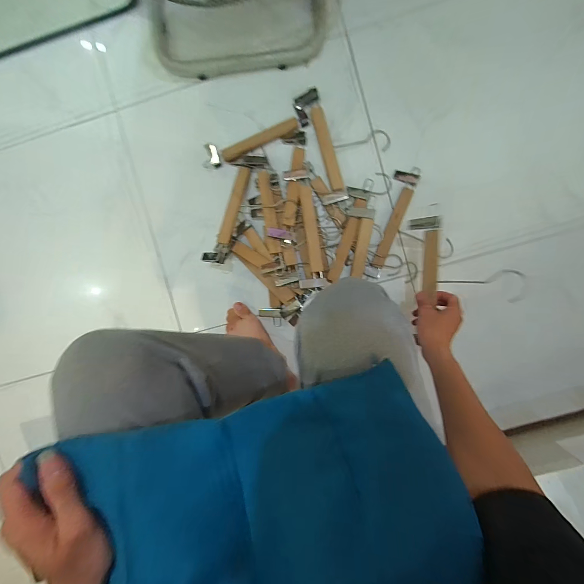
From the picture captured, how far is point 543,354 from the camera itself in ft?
2.350

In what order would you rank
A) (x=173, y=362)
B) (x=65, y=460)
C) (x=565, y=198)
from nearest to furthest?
(x=65, y=460)
(x=173, y=362)
(x=565, y=198)

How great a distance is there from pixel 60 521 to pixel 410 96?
93.5 cm

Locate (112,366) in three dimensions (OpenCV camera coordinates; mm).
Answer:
(-178, 74, 292)

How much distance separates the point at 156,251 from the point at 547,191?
95.5 cm

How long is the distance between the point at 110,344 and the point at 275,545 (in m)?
0.252

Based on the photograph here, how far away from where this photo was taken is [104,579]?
265mm

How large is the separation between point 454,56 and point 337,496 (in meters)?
0.908

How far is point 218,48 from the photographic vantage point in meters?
0.713

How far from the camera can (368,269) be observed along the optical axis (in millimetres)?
720

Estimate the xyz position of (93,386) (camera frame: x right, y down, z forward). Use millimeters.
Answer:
(-188, 89, 278)

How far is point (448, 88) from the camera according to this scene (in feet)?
2.270

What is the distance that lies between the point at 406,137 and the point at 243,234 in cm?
46.5

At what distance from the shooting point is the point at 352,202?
2.315 ft

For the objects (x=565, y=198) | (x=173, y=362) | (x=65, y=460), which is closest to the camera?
(x=65, y=460)

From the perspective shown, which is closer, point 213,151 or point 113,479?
point 113,479

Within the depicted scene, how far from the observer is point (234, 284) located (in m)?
0.746

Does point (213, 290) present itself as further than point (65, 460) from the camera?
Yes

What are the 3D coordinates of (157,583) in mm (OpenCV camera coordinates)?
(-114, 247, 248)

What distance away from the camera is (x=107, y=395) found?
278 mm

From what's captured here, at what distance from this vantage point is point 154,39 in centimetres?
72.2

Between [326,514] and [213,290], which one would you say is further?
[213,290]

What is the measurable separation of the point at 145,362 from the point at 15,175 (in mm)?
810
